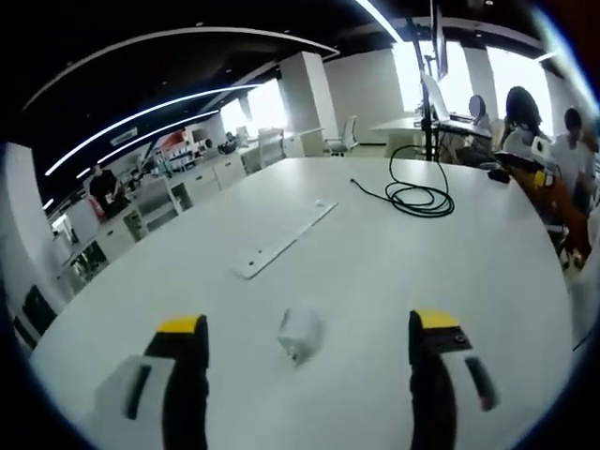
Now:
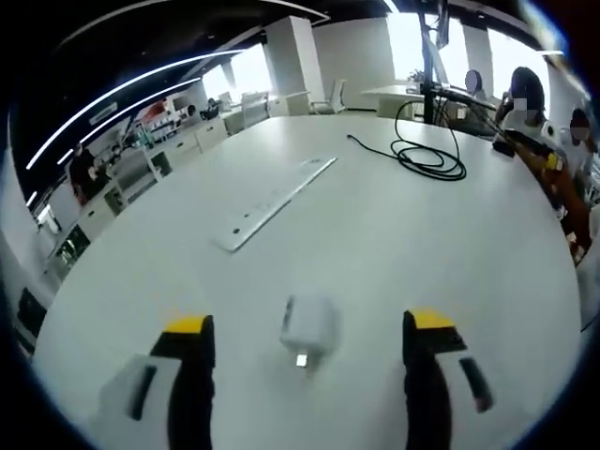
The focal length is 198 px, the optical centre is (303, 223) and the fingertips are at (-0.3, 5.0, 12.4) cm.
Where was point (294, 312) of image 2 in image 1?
[289, 318]
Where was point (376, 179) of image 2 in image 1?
[371, 221]
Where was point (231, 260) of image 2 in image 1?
[245, 286]
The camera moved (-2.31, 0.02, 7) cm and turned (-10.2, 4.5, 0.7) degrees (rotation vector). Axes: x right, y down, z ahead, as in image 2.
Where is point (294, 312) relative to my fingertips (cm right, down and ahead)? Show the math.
In image 1: (289, 318)
Lens distortion: too large to triangulate
Estimated depth: about 13.7 cm
Right of the camera: about -0.7 cm
Down from the camera: about 6.6 cm
Offset = (right, down, depth) - fingertips = (-0.7, 6.6, 13.7) - (-0.3, 5.0, 12.4) = (-0.4, 1.6, 1.3) cm
Between the fingers? maybe
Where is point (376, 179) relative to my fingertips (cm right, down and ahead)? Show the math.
In image 1: (371, 221)
Lens distortion: too large to triangulate
Estimated depth: about 32.1 cm
Right of the camera: about 12.6 cm
Down from the camera: about -7.7 cm
Offset = (right, down, depth) - fingertips = (12.6, -7.7, 32.1) - (-0.3, 5.0, 12.4) = (12.9, -12.7, 19.7) cm
Between the fingers? no
